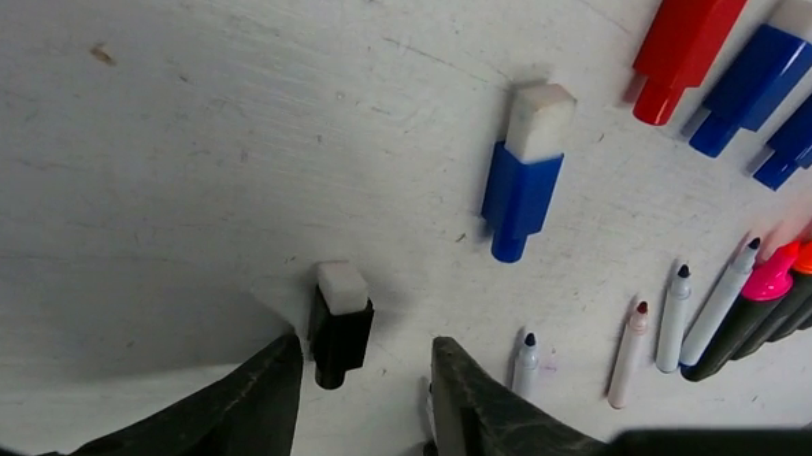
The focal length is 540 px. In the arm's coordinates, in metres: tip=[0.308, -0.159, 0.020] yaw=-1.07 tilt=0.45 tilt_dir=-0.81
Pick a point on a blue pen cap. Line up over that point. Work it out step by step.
Blue pen cap: pixel (801, 138)
Spot straight below the gripper: (363, 347)
Error right in the image ≈ 0.154 m
Error up in the image ≈ 0.030 m
Image right, in the arm's axes = (cos(yaw), sin(yaw)) = (cos(-1.07), sin(-1.07)) = (0.480, -0.877)
Image up, in the arm's axes = (-sin(yaw), cos(yaw)) = (0.877, 0.480)
Move = error right × image right + error up × image up = 0.154 × (0.480, -0.877) + 0.030 × (0.877, 0.480) = (0.100, -0.121) m
Goal = tip + move = (0.308, -0.159) + (0.100, -0.121) = (0.408, -0.280) m
Distance to move = √(0.100² + (-0.121)²) = 0.157 m
Lined up already (within 0.02 m)? 0.157 ≥ 0.02, so no
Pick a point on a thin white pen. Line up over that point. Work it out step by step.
Thin white pen: pixel (631, 347)
Spot straight below the gripper: (363, 347)
Error right in the image ≈ 0.126 m
Error up in the image ≈ -0.066 m
Image right, in the arm's axes = (cos(yaw), sin(yaw)) = (cos(-1.07), sin(-1.07)) = (0.480, -0.877)
Image up, in the arm's axes = (-sin(yaw), cos(yaw)) = (0.877, 0.480)
Move = error right × image right + error up × image up = 0.126 × (0.480, -0.877) + (-0.066) × (0.877, 0.480) = (0.003, -0.142) m
Goal = tip + move = (0.308, -0.159) + (0.003, -0.142) = (0.311, -0.301) m
Distance to move = √(0.003² + (-0.142)²) = 0.142 m
Lined up already (within 0.02 m)? 0.142 ≥ 0.02, so no
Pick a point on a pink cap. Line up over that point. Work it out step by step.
Pink cap: pixel (771, 281)
Spot straight below the gripper: (363, 347)
Error right in the image ≈ 0.189 m
Error up in the image ≈ -0.046 m (measured in the arm's xy plane; from this camera angle, the point appears above the landing spot)
Image right, in the arm's axes = (cos(yaw), sin(yaw)) = (cos(-1.07), sin(-1.07)) = (0.480, -0.877)
Image up, in the arm's axes = (-sin(yaw), cos(yaw)) = (0.877, 0.480)
Move = error right × image right + error up × image up = 0.189 × (0.480, -0.877) + (-0.046) × (0.877, 0.480) = (0.050, -0.188) m
Goal = tip + move = (0.308, -0.159) + (0.050, -0.188) = (0.358, -0.347) m
Distance to move = √(0.050² + (-0.188)²) = 0.195 m
Lined up already (within 0.02 m)? 0.195 ≥ 0.02, so no
